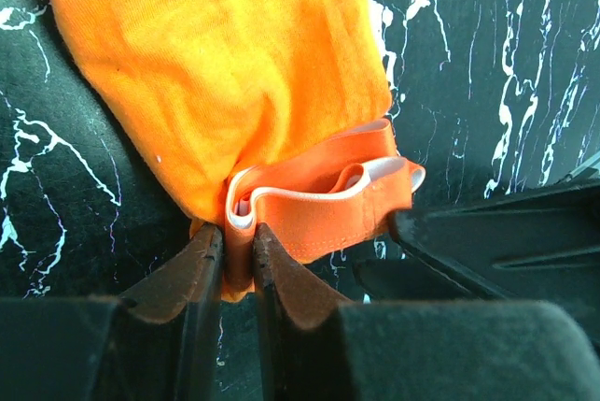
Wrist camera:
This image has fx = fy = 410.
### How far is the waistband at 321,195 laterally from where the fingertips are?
3.0 centimetres to the right, approximately.

